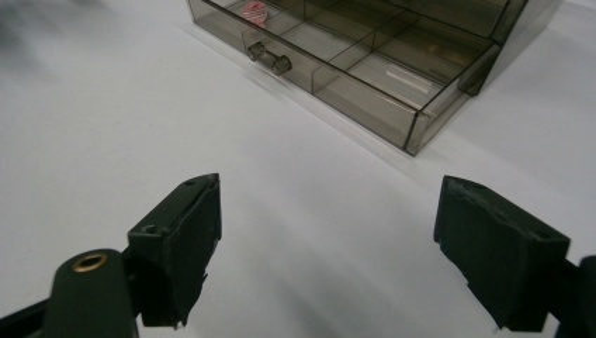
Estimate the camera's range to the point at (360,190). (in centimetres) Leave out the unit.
15.7
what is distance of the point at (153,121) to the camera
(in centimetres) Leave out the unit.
19.5
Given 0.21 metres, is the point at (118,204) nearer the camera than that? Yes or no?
yes
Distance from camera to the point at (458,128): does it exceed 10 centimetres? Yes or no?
yes
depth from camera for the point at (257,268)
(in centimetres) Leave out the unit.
13.5
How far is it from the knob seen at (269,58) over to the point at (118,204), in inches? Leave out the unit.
5.1
